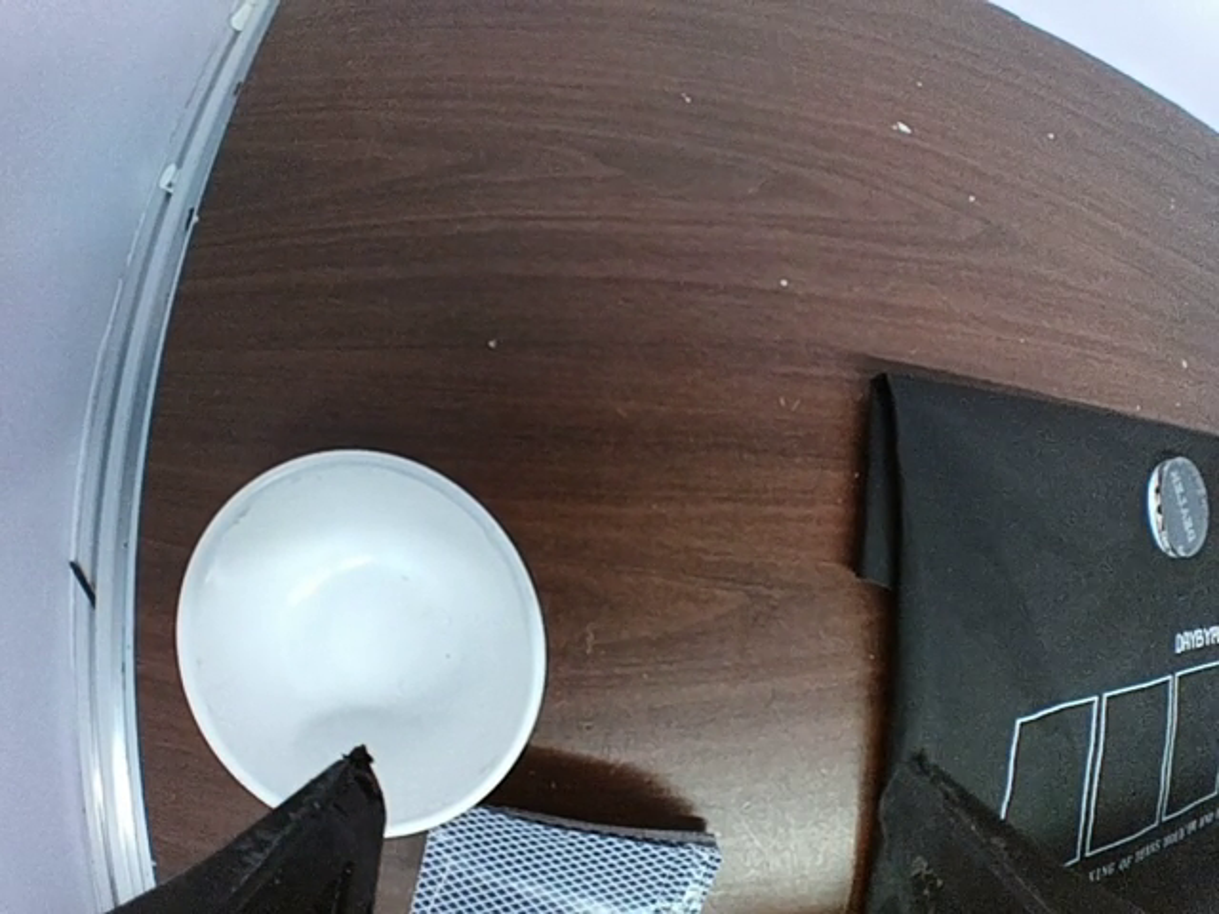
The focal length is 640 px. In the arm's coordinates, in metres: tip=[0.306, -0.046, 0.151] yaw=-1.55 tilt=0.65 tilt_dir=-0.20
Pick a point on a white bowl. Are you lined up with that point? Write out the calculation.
White bowl: pixel (362, 638)
Where the gripper would land if it went straight down: (578, 688)
Error right in the image ≈ -0.079 m
Error up in the image ≈ 0.018 m
Image right, in the arm's axes = (cos(yaw), sin(yaw)) = (cos(-1.55), sin(-1.55)) = (0.021, -1.000)
Image up, in the arm's axes = (-sin(yaw), cos(yaw)) = (1.000, 0.021)
Move = error right * image right + error up * image up = -0.079 * (0.021, -1.000) + 0.018 * (1.000, 0.021) = (0.016, 0.079) m
Target = tip + move = (0.306, -0.046) + (0.016, 0.079) = (0.322, 0.033) m
Distance to move = sqrt(0.016^2 + 0.079^2) = 0.081 m
Lined up (within 0.02 m)? 0.081 >= 0.02, so no
